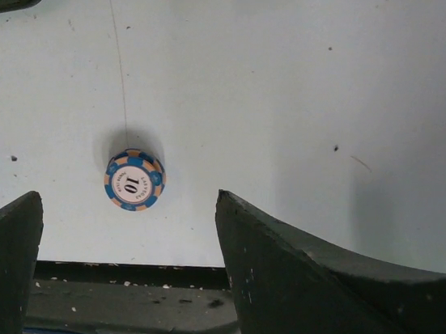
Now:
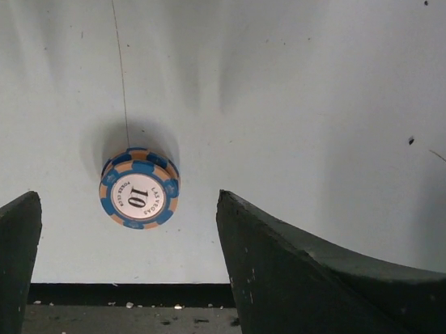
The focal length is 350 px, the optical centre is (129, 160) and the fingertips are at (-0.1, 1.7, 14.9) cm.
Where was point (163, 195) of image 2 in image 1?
[149, 183]
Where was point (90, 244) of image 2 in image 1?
[96, 226]
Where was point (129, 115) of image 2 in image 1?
[128, 124]
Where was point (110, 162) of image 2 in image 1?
[113, 158]
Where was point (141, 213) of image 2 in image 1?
[134, 197]
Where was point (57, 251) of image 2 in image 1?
[69, 232]
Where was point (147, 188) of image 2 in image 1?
[138, 177]
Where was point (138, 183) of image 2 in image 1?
[131, 174]
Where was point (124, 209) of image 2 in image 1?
[121, 194]
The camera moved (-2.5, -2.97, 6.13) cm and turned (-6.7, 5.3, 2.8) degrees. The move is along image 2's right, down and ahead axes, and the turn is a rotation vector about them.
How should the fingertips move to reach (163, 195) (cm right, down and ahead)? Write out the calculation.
Same point in image 1: (149, 183)
Lens distortion: small
Corrected for the turn = (149, 183) rotated by (6.7, -5.3, -2.8) degrees = (117, 142)
Parallax in y = 142 - 195 = -53 px
Pixels from centre = 142 - 160 = -18 px
Depth = (focal length * move down - pixels from centre * move ahead) / parallax = (350 * (-2.97) - (-18) * 6.13) / (-53) = (-1039.5 - (-110.34)) / (-53) = -929.16 / (-53) = 17.5 cm
Right of the camera = (x - centre x) * depth / focal length = (163 - 129) * 17.5 / 350 = 1.7 cm
Down from the camera = (y - centre y) * depth / focal length = (195 - 160) * 17.5 / 350 = 1.8 cm
From the fingertips = (right, down, depth) - fingertips = (1.7, 1.8, 17.5) - (-0.1, 1.7, 14.9) = (1.8, 0.1, 2.6) cm
Would the fingertips close on that exact spot? no
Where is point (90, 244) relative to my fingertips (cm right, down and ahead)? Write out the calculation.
Same point in image 1: (96, 226)
Lens distortion: small
Corrected for the turn = (96, 226) rotated by (6.7, -5.3, -2.8) degrees = (66, 187)
Parallax in y = 187 - 244 = -57 px
Pixels from centre = 187 - 160 = 27 px
Depth = (focal length * move down - pixels from centre * move ahead) / parallax = (350 * (-2.97) - 27 * 6.13) / (-57) = (-1039.5 - 165.51) / (-57) = -1205.01 / (-57) = 21.1 cm
Right of the camera = (x - centre x) * depth / focal length = (90 - 129) * 21.1 / 350 = -2.4 cm
Down from the camera = (y - centre y) * depth / focal length = (244 - 160) * 21.1 / 350 = 5.1 cm
From the fingertips = (right, down, depth) - fingertips = (-2.4, 5.1, 21.1) - (-0.1, 1.7, 14.9) = (-2.3, 3.4, 6.2) cm
Would the fingertips close on that exact spot? no
